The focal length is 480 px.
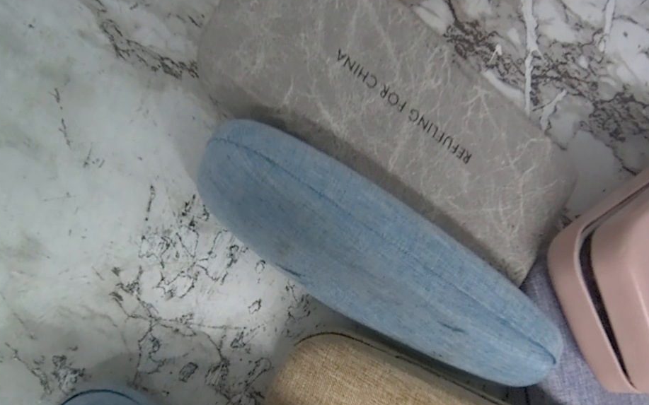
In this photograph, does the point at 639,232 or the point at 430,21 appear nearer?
the point at 639,232

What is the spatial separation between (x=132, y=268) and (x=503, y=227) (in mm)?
157

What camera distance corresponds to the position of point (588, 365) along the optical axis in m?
0.194

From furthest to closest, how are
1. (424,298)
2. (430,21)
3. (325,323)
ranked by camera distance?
(430,21) > (325,323) > (424,298)

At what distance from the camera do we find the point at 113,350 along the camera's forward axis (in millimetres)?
189

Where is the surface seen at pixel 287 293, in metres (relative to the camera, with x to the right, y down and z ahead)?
(-0.017, 0.040, 0.212)

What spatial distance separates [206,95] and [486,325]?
14.4 centimetres

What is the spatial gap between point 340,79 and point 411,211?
57 millimetres

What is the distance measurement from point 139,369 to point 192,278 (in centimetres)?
4.3

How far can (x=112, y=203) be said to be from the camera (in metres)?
0.196

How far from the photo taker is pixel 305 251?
17.1 centimetres

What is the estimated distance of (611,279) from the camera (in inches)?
6.95

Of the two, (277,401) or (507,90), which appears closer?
(277,401)

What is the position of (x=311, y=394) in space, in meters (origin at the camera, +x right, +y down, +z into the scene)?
(-0.005, 0.072, 0.180)

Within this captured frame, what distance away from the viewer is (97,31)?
203mm

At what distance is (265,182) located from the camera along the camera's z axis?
0.159 meters

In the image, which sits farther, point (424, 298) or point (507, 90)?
point (507, 90)

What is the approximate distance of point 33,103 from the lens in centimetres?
19.3

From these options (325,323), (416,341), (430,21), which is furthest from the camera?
(430,21)

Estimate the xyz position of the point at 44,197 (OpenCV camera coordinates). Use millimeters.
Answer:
(-114, -1, 190)

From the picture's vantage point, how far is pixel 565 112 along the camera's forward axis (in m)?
0.259

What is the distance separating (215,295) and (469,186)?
11.5 cm

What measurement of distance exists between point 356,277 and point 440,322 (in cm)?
3.5
